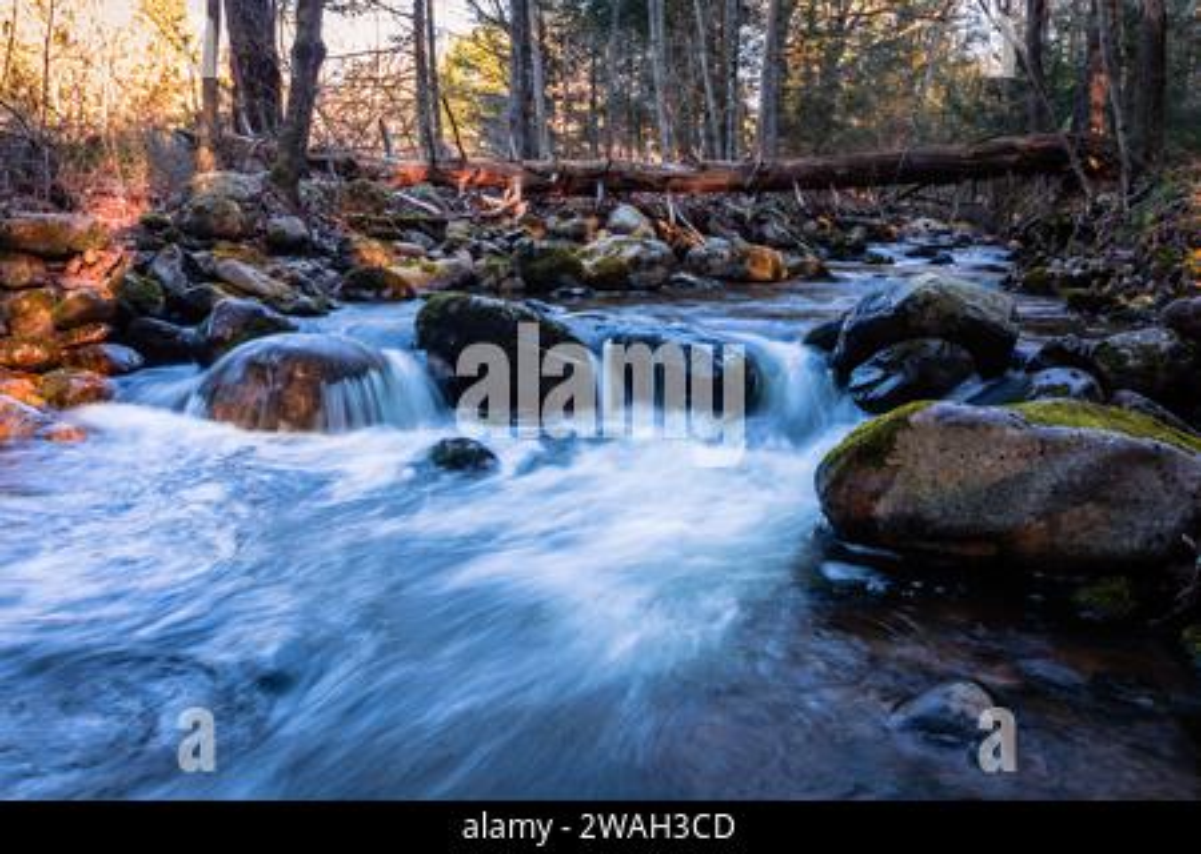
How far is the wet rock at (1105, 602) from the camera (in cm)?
353.3
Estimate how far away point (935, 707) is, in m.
2.84
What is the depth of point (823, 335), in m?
7.39
